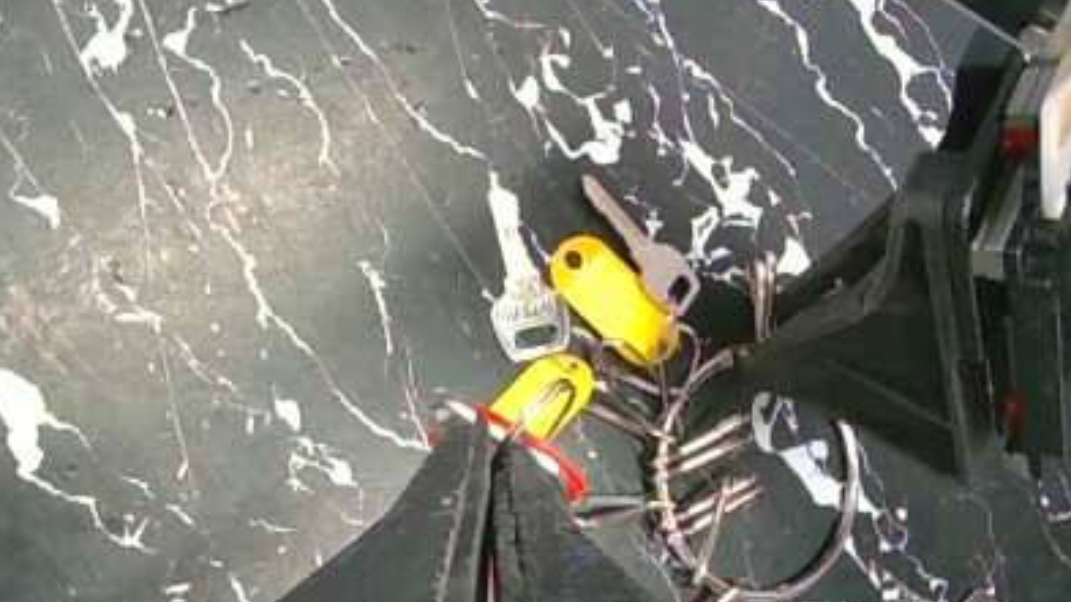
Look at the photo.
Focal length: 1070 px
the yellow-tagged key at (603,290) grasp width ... 0.8 in.
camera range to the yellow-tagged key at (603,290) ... 13.1 in.
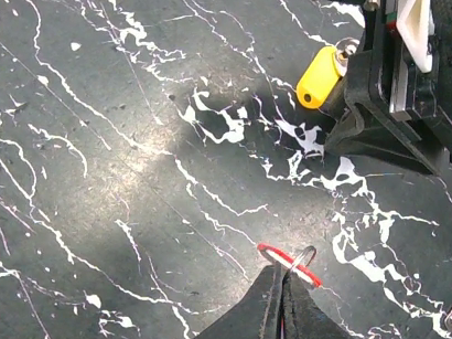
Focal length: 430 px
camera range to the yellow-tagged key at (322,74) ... 11.7 in.
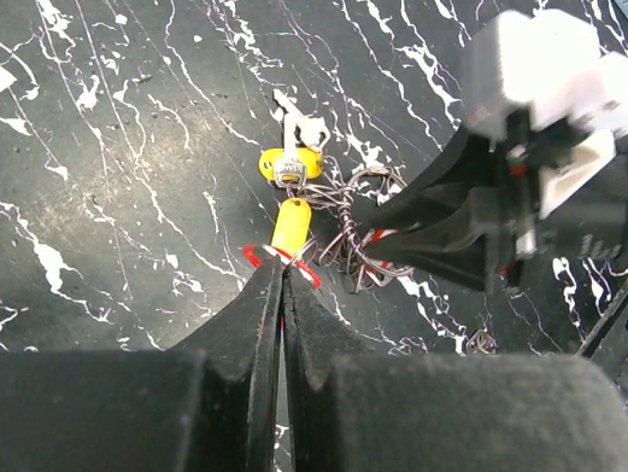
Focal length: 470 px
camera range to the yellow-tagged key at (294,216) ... 12.8 in.
